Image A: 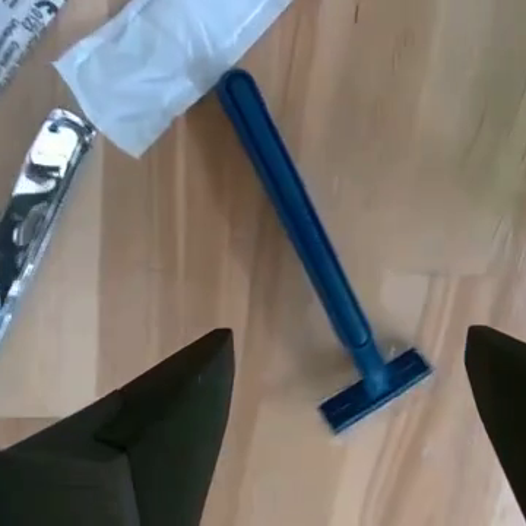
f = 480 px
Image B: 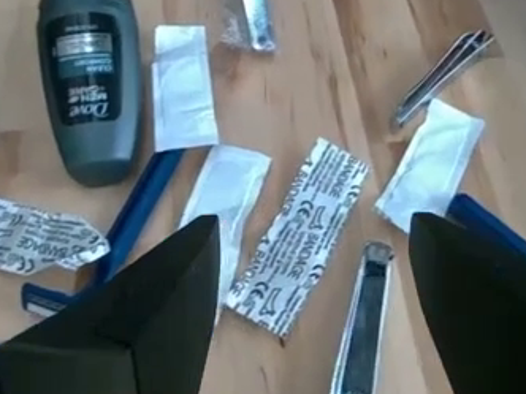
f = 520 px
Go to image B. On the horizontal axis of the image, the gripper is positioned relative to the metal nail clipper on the left.
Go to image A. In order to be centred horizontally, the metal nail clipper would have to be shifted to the right.
